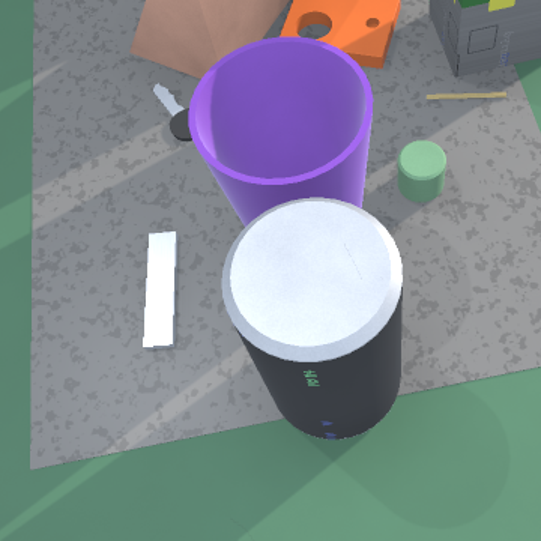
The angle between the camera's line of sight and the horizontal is 62°.
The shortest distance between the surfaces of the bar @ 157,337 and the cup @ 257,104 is 1.9 inches.
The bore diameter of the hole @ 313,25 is 0.9 inches.
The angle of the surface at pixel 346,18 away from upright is 90°.
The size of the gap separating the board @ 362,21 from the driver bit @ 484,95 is 1.4 inches.
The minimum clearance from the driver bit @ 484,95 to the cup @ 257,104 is 3.5 inches.
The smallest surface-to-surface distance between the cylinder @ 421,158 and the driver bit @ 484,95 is 1.9 inches.
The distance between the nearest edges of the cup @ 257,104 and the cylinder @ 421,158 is 1.1 inches.
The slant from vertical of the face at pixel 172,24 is 0°.
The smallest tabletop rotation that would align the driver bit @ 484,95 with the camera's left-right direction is 4°.
